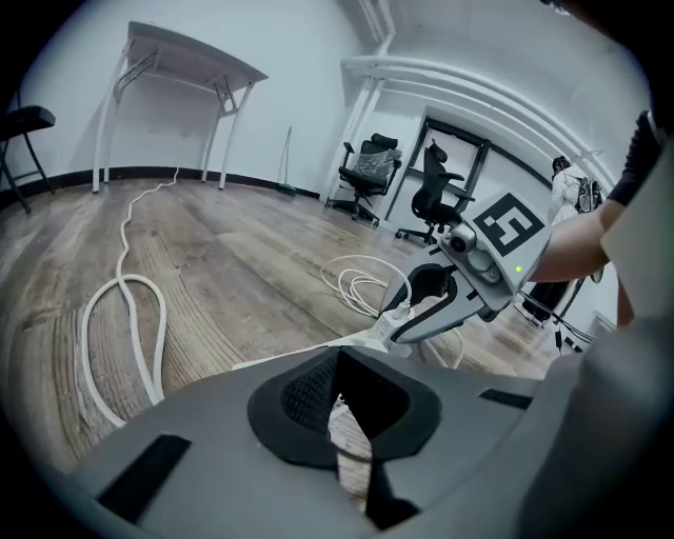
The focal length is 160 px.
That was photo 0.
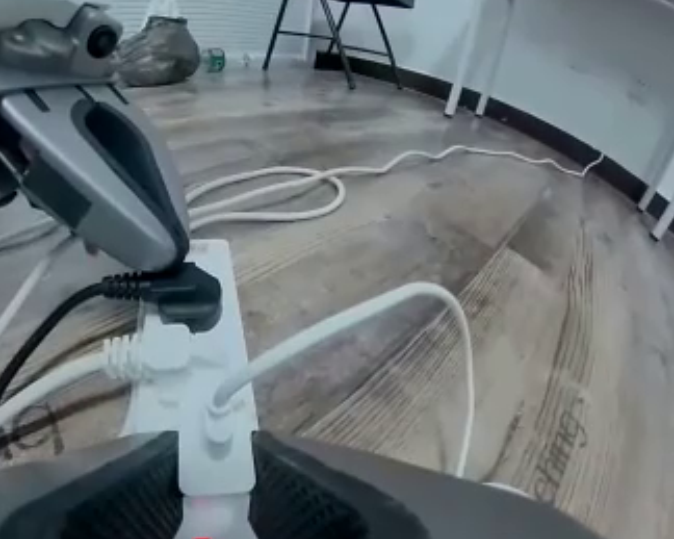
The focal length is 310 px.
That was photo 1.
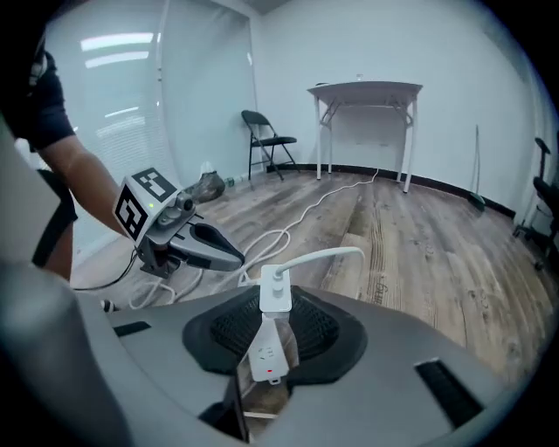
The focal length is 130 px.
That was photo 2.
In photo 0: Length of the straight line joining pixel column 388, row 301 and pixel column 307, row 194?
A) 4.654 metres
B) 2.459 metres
B) 2.459 metres
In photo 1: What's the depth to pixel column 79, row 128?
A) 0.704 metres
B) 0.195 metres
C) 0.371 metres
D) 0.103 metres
D) 0.103 metres
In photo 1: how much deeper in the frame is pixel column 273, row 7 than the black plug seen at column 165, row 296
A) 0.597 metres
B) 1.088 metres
B) 1.088 metres
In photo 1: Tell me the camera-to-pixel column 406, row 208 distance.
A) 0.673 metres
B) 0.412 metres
B) 0.412 metres
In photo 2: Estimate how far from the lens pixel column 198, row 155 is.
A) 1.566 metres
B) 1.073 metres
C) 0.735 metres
B) 1.073 metres
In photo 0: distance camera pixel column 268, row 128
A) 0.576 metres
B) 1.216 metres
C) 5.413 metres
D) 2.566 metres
B) 1.216 metres
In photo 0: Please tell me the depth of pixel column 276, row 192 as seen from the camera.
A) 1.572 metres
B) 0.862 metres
A) 1.572 metres
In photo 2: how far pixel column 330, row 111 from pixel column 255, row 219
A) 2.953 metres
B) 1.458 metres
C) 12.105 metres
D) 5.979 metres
B) 1.458 metres
